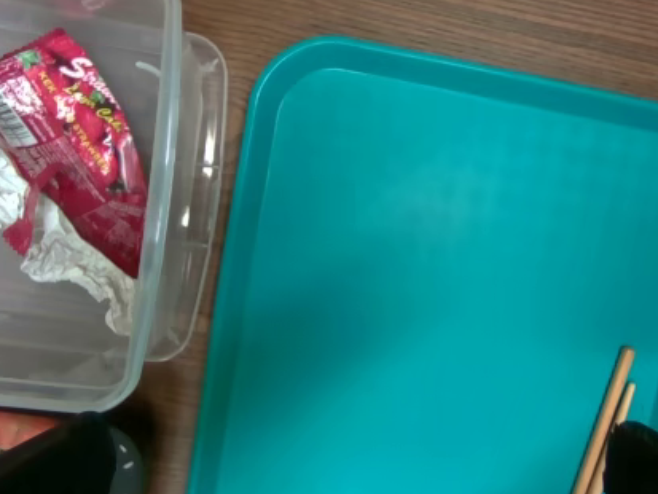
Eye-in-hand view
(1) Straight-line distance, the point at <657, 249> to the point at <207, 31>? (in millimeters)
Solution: approximately 309 millimeters
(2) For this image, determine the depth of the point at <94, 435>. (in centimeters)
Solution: approximately 9.2 centimeters
